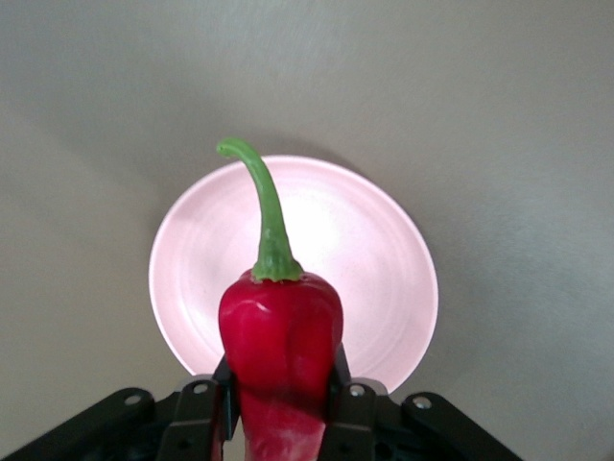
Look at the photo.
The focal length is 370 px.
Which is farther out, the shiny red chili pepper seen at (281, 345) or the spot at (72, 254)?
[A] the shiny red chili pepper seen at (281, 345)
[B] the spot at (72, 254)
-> B
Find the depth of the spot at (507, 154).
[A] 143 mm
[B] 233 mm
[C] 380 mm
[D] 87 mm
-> B
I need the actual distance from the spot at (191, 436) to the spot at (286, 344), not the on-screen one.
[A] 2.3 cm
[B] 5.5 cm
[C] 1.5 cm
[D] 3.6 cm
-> D
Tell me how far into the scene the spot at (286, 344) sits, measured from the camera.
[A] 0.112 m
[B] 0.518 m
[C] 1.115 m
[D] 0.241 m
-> A
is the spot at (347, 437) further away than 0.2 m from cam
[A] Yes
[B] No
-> B
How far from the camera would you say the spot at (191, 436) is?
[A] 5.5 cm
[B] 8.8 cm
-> B
